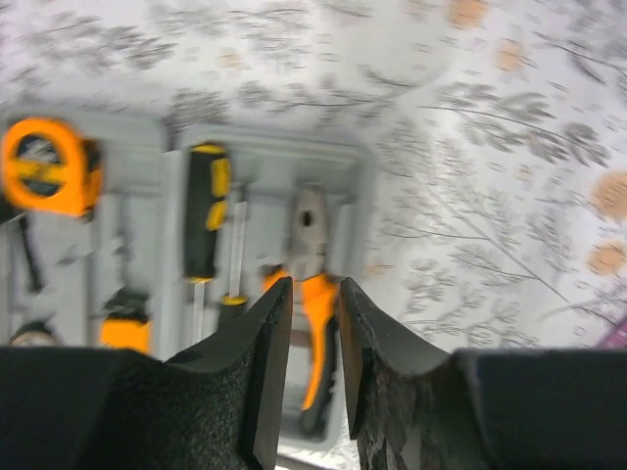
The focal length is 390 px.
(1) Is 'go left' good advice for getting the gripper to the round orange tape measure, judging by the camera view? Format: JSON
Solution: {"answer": "yes"}
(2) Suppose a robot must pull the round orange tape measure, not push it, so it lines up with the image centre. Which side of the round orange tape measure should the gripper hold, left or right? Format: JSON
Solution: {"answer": "right"}
